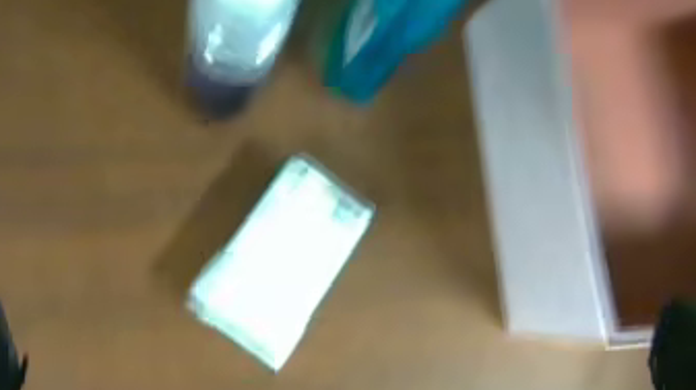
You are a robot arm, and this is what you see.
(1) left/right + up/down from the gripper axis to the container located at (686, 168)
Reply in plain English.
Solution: Move 8.9 in to the right and 6.4 in down.
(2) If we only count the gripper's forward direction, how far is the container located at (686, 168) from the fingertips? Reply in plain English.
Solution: The container located at (686, 168): 12.0 in.
